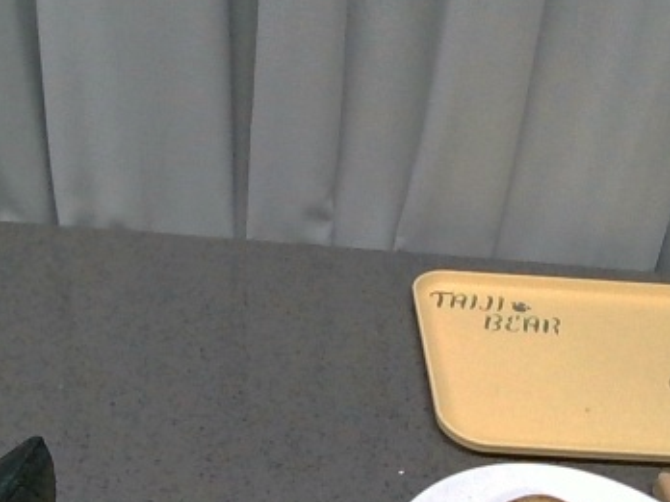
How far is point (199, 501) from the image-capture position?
1.469ft

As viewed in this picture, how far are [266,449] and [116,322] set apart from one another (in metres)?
0.191

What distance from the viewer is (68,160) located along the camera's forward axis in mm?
723

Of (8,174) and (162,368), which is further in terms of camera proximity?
(8,174)

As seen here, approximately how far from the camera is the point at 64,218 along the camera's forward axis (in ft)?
2.474

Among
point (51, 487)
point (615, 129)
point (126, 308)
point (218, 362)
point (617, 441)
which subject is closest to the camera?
point (51, 487)

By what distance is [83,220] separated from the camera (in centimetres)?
75.5

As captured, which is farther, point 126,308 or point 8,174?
point 8,174

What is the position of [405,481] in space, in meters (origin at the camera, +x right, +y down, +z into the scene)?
(0.045, 0.147, 0.480)

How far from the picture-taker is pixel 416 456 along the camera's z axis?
50.2cm

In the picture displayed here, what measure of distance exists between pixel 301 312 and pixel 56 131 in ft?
0.937

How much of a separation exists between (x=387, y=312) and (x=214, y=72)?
25.5 cm

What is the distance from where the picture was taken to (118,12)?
0.650m

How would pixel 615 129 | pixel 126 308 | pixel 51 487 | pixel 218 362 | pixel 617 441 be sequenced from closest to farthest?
pixel 51 487 < pixel 617 441 < pixel 218 362 < pixel 126 308 < pixel 615 129

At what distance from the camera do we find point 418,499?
0.422 meters

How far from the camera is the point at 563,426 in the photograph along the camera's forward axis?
0.540 m

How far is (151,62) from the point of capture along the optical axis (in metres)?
0.671

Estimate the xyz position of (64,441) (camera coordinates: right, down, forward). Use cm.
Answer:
(-17.6, 12.4, 48.4)

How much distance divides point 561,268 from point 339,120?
10.12 inches

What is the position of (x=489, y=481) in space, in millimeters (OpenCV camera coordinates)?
(91, 135, 444)

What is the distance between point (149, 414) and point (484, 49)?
1.292ft

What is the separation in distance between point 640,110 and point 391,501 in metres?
0.418

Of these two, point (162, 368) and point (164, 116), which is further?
point (164, 116)
